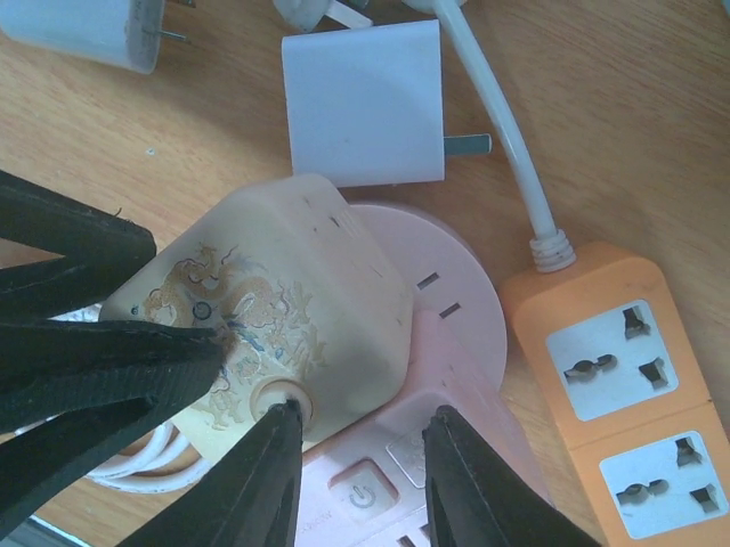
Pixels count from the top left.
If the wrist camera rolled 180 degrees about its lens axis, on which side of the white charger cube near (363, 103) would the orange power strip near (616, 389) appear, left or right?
left
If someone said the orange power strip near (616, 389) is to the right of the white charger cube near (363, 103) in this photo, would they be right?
yes
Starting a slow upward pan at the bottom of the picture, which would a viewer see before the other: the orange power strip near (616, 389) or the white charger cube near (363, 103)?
the orange power strip
